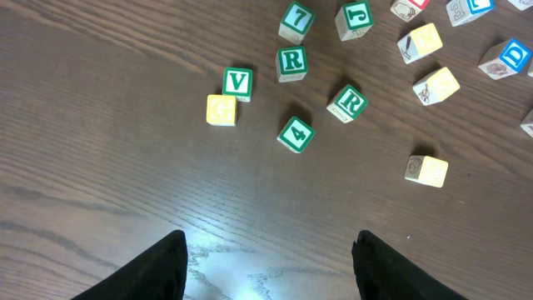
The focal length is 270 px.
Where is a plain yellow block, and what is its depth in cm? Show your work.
Position in the image: (221, 103)
Endpoints: (206, 110), (236, 110)
Span in the image = 236 - 206 = 30 px
True span: about 3.1 cm
Depth = focal length * true span / span in the image = 270 * 3.1 / 30 = 27.9 cm
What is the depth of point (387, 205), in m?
0.33
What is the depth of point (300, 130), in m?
0.29
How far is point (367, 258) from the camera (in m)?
0.08
